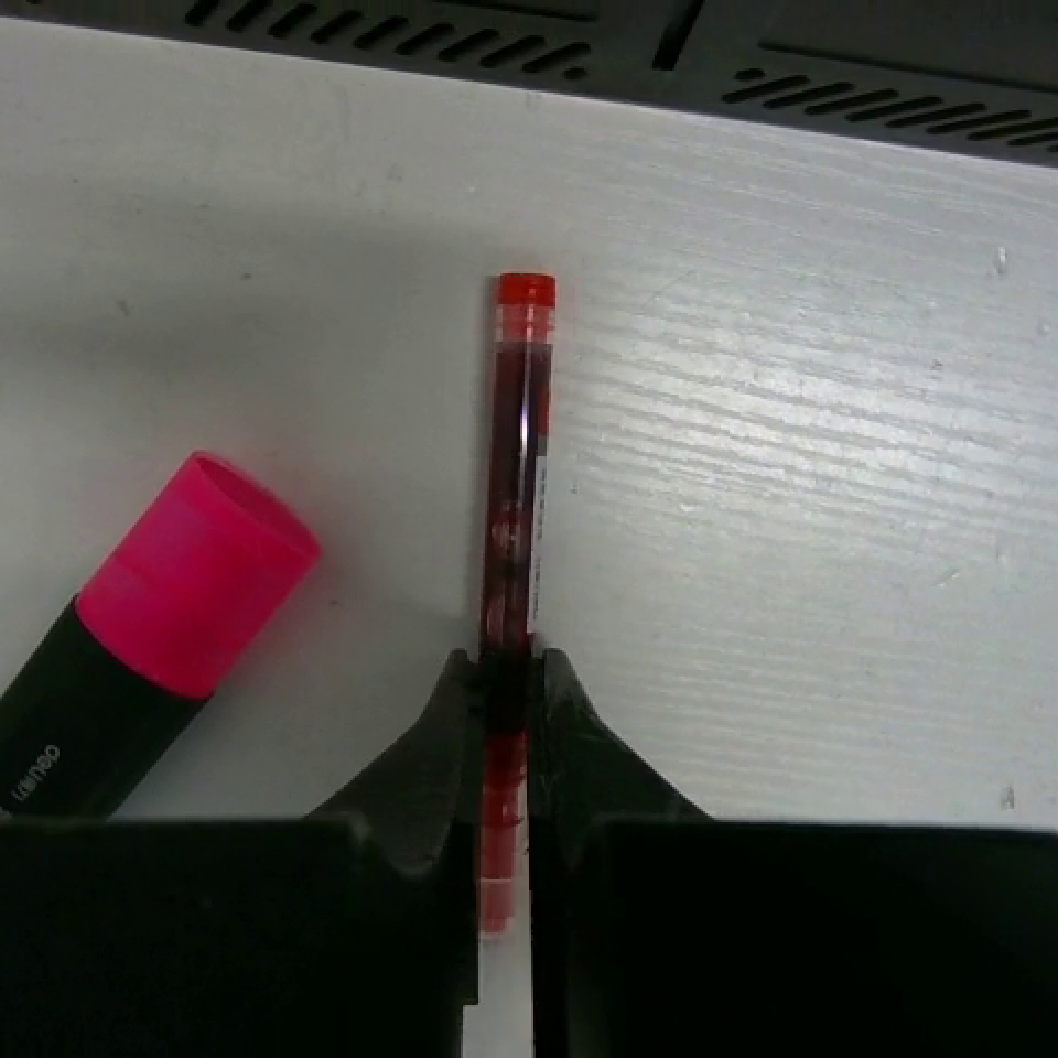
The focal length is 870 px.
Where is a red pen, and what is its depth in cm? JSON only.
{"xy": [525, 296], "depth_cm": 13.8}
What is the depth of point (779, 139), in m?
0.14
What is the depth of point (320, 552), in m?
0.14
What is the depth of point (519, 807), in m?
0.15
